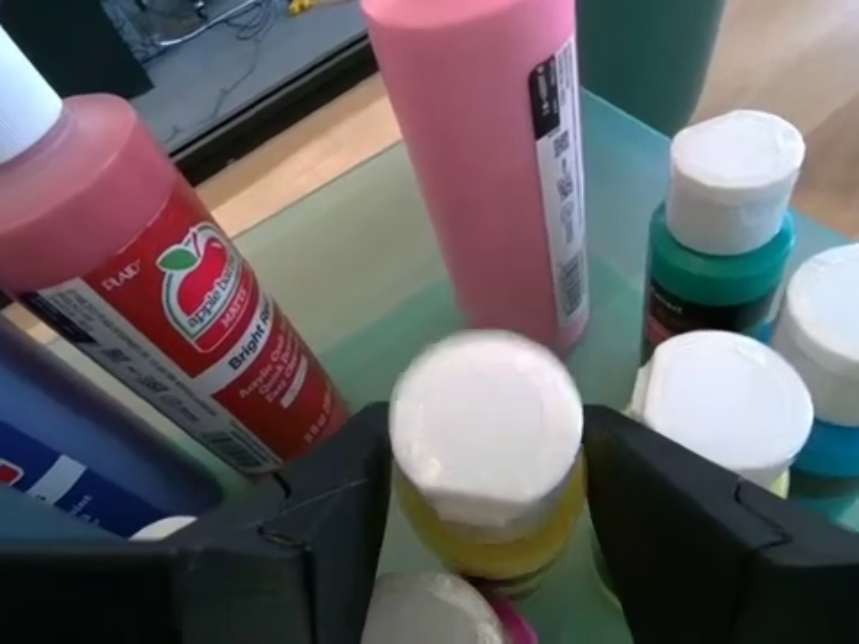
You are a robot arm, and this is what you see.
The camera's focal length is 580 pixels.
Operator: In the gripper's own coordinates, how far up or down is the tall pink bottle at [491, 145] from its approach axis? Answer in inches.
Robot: Up by 1.9 in
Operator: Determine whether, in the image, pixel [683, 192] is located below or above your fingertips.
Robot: Above
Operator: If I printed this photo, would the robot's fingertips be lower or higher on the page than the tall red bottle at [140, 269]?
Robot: Lower
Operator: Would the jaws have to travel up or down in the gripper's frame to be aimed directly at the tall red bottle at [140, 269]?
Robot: Up
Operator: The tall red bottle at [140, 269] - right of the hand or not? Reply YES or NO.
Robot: NO
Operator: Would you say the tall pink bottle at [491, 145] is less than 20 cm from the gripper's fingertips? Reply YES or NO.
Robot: YES
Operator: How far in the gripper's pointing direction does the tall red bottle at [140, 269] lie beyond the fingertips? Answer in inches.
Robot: Around 1.2 in
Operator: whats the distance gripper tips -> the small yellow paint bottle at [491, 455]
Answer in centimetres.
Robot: Around 2.1 cm
